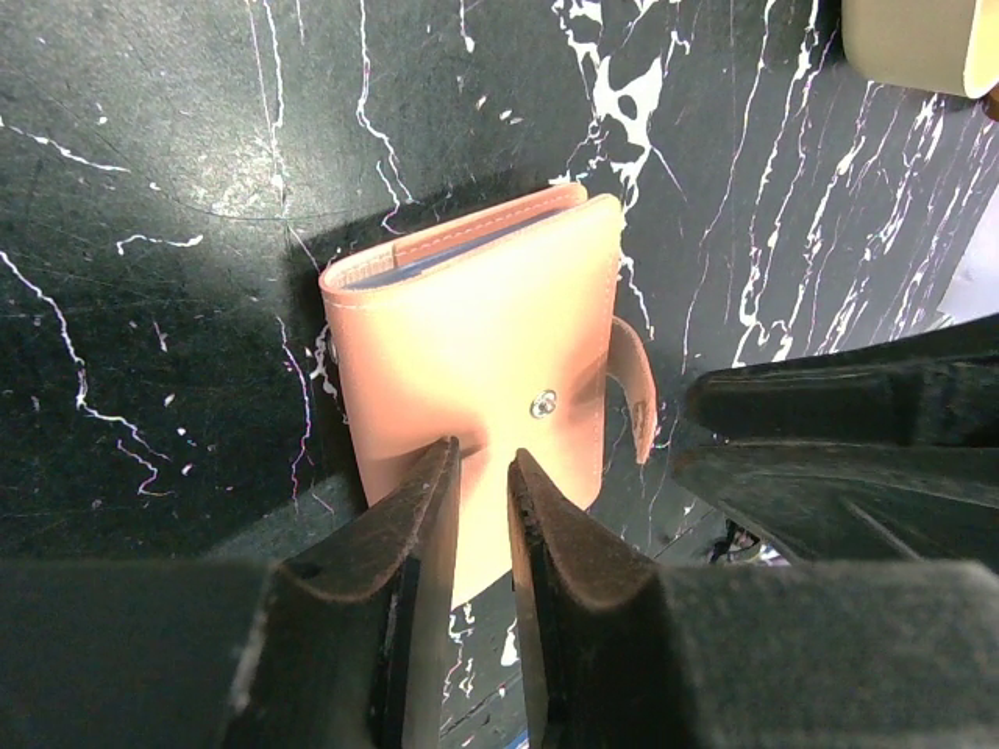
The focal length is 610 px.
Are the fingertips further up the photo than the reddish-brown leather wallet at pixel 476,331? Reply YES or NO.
NO.

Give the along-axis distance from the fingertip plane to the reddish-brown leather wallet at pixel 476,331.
About 1.0 cm.

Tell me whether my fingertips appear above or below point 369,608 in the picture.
Above.

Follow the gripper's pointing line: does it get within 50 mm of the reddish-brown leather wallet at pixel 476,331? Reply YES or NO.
YES.

